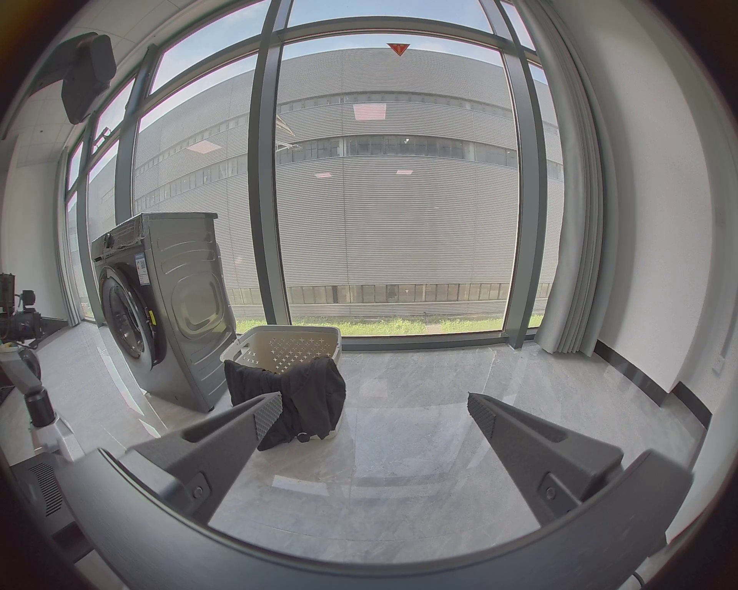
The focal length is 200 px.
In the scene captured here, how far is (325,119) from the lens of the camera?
2.666 feet

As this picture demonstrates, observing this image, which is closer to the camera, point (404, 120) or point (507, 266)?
point (404, 120)

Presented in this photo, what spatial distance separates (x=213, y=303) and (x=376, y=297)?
2.720ft

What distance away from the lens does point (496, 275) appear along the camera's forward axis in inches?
42.78

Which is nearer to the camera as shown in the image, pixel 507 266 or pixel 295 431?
pixel 295 431

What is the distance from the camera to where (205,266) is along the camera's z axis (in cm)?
70.6

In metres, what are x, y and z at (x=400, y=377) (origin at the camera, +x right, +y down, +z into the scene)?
(0.155, 0.407, 0.933)

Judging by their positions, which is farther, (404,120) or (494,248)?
(494,248)

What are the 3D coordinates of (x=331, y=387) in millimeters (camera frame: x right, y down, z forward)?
(-99, 244, 492)

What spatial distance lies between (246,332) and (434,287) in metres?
0.957

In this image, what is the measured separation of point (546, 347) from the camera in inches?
37.55

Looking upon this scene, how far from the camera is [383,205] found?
0.974 m

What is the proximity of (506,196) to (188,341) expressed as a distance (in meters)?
1.696

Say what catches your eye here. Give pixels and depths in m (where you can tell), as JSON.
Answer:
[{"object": "clothes", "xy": [296, 398], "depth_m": 0.451}, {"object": "curtain", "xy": [573, 254]}, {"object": "basket", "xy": [285, 345], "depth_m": 0.744}]

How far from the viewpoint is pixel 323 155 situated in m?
0.884

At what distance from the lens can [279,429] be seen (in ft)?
1.617

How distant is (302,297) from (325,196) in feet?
1.896

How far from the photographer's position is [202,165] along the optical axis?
2.847ft
